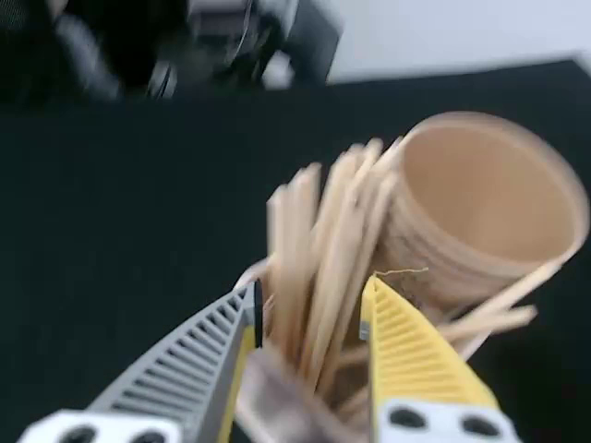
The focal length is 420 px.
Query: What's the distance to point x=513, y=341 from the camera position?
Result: about 34.3 cm
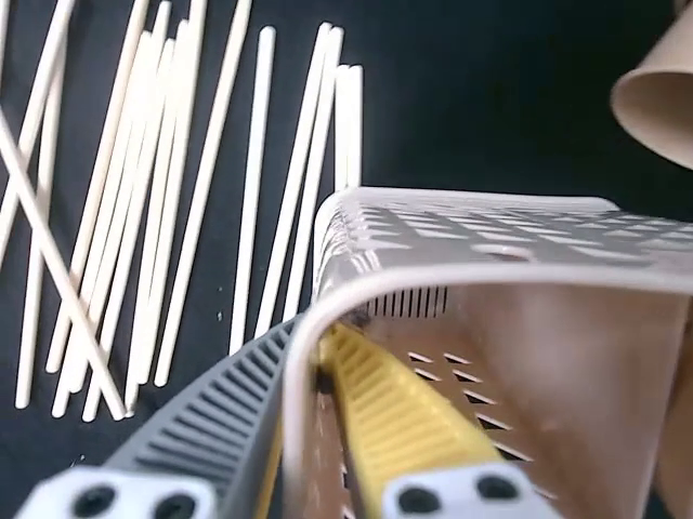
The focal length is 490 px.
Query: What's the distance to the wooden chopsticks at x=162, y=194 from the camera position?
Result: about 22.7 cm
